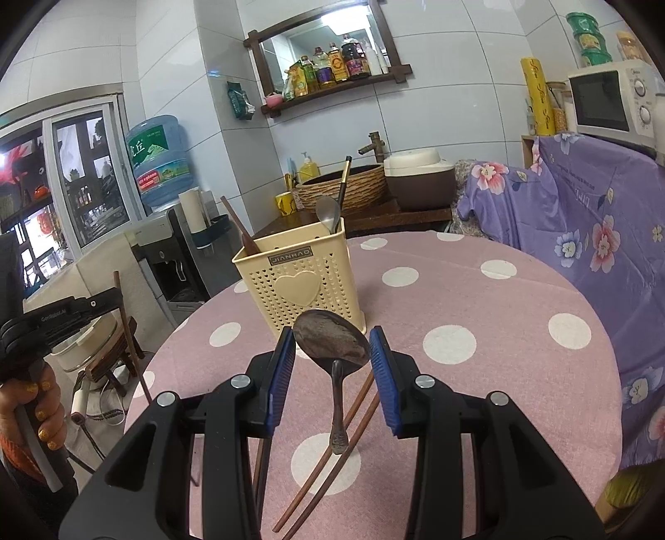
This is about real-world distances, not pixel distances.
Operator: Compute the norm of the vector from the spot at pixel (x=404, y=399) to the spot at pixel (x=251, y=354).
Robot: 13.8 inches
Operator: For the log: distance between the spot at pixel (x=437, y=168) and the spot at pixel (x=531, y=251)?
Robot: 15.5 inches
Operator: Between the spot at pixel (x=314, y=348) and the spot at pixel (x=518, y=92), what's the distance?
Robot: 55.9 inches
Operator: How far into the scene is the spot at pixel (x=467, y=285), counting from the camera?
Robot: 15.0 inches
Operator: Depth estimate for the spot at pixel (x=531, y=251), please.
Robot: 23.9 inches
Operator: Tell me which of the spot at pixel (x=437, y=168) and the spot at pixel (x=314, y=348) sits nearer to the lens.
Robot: The spot at pixel (x=314, y=348)
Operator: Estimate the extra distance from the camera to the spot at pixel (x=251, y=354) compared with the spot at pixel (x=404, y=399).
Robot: 11.9 inches
